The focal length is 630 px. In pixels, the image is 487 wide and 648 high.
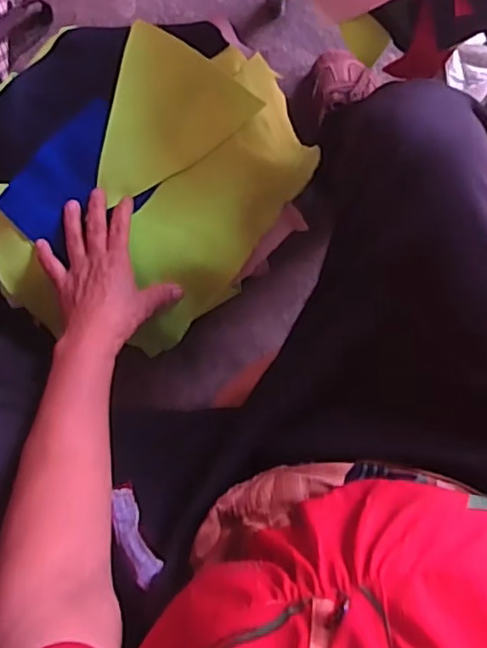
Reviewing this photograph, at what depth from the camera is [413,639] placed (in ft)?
0.935

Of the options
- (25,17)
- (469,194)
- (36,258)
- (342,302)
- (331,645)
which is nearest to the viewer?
(331,645)

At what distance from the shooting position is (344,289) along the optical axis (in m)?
0.488

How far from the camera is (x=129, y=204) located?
58.9 cm

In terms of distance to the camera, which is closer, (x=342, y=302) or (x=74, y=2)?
(x=342, y=302)

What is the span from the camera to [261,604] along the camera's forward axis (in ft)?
1.121

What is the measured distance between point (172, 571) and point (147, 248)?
279mm

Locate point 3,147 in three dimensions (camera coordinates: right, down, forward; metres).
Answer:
(-0.238, -0.175, 0.593)

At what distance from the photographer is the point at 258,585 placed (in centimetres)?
35.3

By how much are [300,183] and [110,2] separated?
1.556 ft

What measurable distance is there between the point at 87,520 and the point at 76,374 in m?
0.110

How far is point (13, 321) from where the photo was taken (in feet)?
2.097

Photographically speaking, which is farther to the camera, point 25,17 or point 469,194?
point 25,17

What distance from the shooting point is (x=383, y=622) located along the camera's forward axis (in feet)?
1.000

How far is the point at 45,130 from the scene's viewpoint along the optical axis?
592mm

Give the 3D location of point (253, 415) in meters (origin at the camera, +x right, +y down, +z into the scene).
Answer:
(0.007, 0.071, 0.511)

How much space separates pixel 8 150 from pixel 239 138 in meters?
0.228

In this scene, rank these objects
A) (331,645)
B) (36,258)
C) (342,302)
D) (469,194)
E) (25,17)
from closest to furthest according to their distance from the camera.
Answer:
(331,645), (469,194), (342,302), (36,258), (25,17)

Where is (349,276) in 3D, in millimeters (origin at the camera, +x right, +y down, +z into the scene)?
(80, -37, 486)

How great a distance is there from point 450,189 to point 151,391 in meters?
0.563

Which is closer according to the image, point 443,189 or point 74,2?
point 443,189

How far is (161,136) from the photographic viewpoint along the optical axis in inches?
22.60

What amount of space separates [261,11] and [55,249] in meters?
0.491
